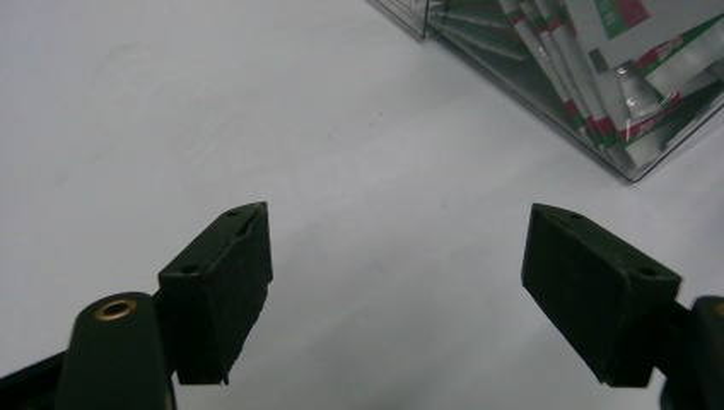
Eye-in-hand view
In this image, the depth of the point at (183,306) is roughly 2.7 in.
The point at (176,323) lies at a distance from the point at (634,344) of about 3.5 in.
The vector from the point at (183,306) to the point at (195,352) has a length of 0.4 in.
The range from the camera to the point at (176,323) is 2.8 in.
By my estimate, the point at (180,291) is 2.7 in from the camera.
From where the picture was taken, the point at (202,313) is about 2.7 in away.
